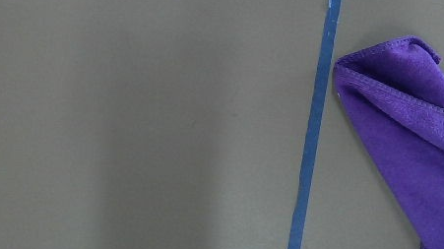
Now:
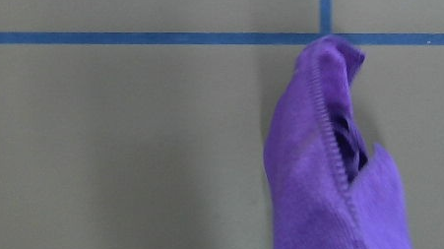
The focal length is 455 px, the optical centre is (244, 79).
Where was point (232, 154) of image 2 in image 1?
[224, 59]
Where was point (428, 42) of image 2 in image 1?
out of view
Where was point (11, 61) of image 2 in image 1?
out of view
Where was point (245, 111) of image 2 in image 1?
[245, 17]
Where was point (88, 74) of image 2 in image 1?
out of view
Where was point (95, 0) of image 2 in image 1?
out of view
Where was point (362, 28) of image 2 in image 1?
out of view
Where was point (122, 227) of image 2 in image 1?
[96, 118]
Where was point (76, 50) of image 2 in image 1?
out of view
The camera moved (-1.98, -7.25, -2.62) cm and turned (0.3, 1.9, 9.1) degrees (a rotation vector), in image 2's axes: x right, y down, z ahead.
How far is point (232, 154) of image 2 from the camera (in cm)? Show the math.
Same point in image 1: (224, 59)
Lens distortion: small
Corrected for the turn = (224, 59) rotated by (-0.3, -1.9, -9.1) degrees = (206, 66)
Shift in y = 66 − 154 = -88 px
Pixels from centre = 66 − 79 = -13 px
Depth = (focal length × move down − pixels from centre × move ahead) ÷ shift = (455 × (-7.25) − (-13) × (-2.62)) ÷ (-88) = (-3298.75 − 34.06) ÷ (-88) = -3332.81 ÷ (-88) = 37.9 cm
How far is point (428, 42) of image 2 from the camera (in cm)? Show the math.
Same point in image 1: out of view, so can't triangulate
Depth by eye ≈ 38.4 cm
